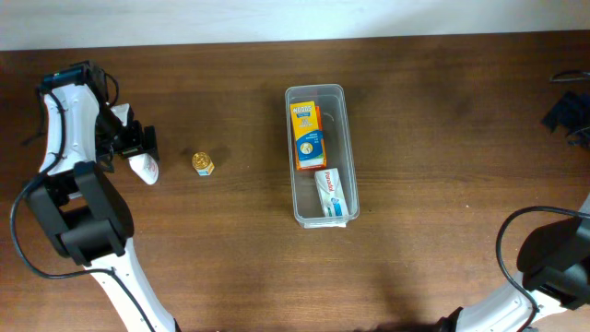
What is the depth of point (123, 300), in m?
0.615
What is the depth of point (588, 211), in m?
0.465
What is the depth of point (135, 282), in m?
0.616
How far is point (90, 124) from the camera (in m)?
0.634
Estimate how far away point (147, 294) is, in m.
0.648
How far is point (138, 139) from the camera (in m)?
0.820
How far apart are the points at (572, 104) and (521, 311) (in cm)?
34.8
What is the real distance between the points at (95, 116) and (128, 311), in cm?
30.3
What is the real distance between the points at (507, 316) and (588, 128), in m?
0.311
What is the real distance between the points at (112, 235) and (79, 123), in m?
0.170
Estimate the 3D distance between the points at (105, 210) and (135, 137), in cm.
30.3
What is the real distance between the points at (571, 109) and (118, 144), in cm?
79.3
